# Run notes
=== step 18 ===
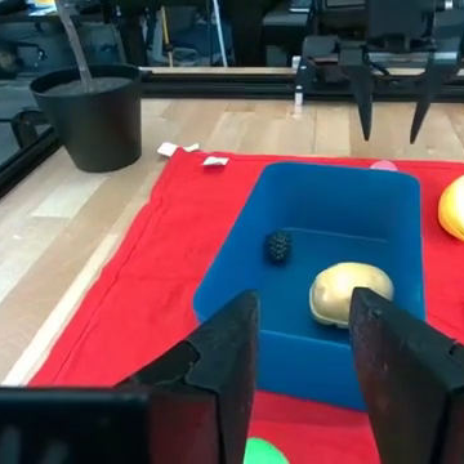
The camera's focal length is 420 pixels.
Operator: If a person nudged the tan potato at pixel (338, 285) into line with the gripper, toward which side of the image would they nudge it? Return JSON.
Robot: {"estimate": "left"}
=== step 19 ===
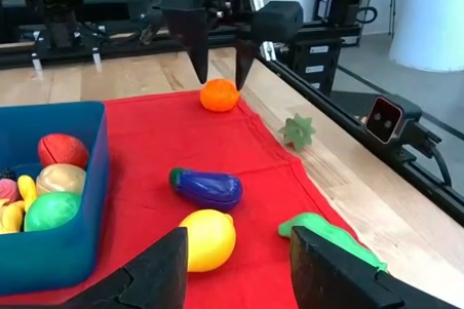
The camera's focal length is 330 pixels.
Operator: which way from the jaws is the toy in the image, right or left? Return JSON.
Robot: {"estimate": "left"}
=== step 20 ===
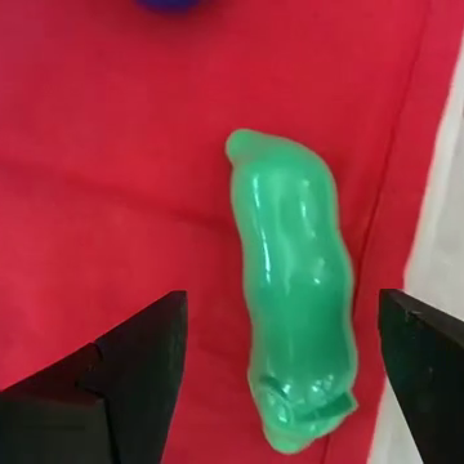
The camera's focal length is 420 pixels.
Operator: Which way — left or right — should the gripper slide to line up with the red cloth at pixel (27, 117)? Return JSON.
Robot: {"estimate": "left"}
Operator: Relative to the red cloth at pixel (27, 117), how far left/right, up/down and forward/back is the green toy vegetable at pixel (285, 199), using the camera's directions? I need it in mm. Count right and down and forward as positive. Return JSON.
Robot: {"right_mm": 78, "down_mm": 28, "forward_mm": -25}
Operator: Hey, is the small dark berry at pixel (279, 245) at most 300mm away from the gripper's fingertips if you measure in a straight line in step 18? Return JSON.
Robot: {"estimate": true}
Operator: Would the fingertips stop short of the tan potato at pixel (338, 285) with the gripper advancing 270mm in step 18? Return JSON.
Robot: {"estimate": false}
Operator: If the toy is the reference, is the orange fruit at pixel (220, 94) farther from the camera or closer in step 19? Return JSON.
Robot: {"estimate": "farther"}
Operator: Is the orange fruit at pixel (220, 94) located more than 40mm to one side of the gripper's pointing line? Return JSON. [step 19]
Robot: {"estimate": false}
